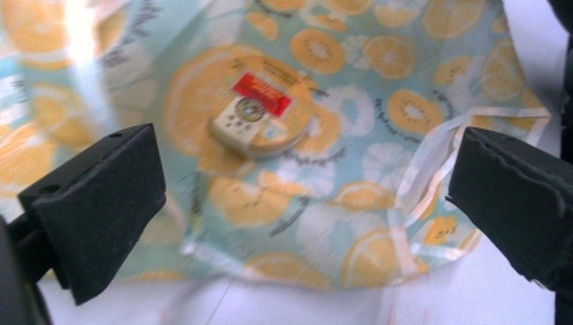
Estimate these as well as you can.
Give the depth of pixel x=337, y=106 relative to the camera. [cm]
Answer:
22.8 centimeters
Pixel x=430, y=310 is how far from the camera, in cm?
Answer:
18.0 centimeters
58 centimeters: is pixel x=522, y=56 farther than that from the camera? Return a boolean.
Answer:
false
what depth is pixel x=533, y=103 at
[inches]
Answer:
9.7 inches
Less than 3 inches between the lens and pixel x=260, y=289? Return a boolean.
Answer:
false
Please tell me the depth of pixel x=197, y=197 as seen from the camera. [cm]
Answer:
15.0 centimeters
